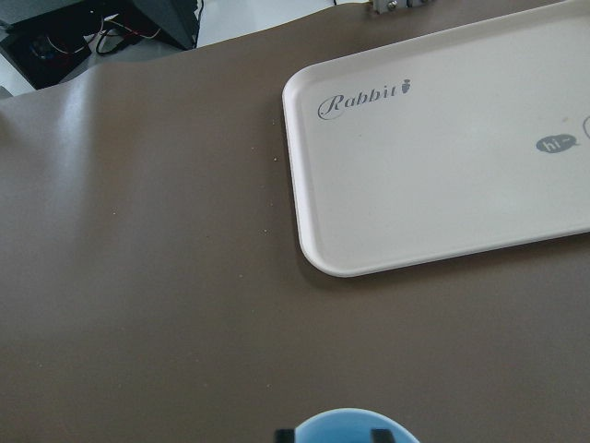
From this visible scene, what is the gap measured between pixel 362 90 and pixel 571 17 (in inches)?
7.71

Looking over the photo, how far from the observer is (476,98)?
361mm

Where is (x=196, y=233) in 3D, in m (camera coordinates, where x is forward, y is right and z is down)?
(0.358, -0.083, 0.011)

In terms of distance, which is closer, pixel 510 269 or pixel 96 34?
pixel 510 269

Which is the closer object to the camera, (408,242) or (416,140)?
(408,242)

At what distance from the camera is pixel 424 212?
1.045 ft

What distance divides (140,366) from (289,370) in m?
0.11

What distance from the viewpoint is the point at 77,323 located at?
1.115ft

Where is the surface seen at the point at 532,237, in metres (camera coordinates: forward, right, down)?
(0.284, 0.158, 0.012)

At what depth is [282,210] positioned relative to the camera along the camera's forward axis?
34.9 cm

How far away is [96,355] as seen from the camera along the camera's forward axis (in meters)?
0.32

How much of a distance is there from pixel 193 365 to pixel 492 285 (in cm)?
21.2

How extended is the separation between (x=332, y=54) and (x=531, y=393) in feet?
1.11

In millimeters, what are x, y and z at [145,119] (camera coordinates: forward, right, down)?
(446, -158, -105)

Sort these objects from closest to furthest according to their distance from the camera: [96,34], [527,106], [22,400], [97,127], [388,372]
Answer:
[388,372] → [22,400] → [527,106] → [97,127] → [96,34]

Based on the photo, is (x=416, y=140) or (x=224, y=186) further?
(x=224, y=186)

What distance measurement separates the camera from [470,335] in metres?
0.27

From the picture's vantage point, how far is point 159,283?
341mm

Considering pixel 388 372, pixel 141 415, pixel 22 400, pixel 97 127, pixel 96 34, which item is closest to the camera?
pixel 388 372

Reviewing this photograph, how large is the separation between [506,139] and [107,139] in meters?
0.38

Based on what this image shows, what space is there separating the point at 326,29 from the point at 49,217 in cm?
33.7

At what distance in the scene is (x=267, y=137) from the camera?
1.293 feet

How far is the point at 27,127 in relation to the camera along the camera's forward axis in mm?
486
